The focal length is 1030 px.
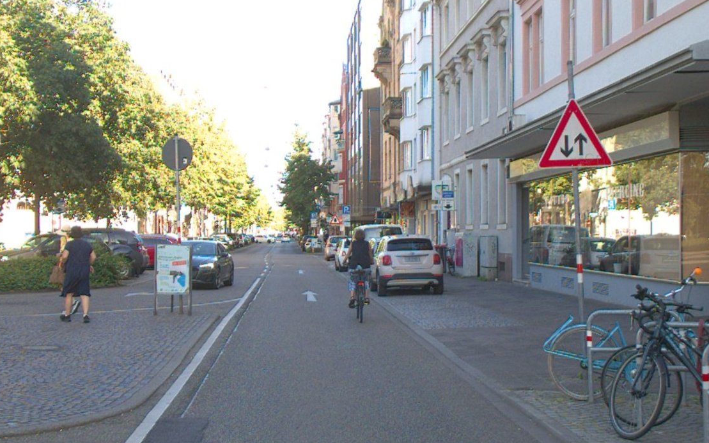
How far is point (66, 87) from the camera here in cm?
3256

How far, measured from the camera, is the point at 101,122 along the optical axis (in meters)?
38.9

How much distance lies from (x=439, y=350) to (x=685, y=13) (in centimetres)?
742

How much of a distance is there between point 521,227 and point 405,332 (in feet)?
45.3

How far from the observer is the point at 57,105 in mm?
33384

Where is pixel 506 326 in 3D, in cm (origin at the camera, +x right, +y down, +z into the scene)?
(264, 175, 1797)

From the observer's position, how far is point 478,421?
903cm

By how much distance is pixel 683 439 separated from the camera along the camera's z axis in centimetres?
801

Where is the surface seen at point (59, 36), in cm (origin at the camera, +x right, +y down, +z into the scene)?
(-931, -556, 3255)

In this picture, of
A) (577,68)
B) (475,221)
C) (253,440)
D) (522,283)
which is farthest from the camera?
(475,221)

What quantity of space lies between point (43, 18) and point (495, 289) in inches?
624

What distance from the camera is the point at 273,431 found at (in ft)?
27.5

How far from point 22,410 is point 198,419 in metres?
1.55

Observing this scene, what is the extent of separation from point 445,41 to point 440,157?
4902 millimetres

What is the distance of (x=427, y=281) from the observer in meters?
27.4

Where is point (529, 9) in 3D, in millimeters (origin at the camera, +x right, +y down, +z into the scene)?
(4976, -5754, 29500)

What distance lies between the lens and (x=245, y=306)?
2325cm

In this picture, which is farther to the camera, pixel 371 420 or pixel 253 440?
pixel 371 420

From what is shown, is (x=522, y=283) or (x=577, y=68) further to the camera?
(x=522, y=283)

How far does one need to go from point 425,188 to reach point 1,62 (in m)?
21.6

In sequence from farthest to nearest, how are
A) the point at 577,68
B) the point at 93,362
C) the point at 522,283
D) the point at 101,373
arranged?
the point at 522,283
the point at 577,68
the point at 93,362
the point at 101,373

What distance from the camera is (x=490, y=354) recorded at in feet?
46.5
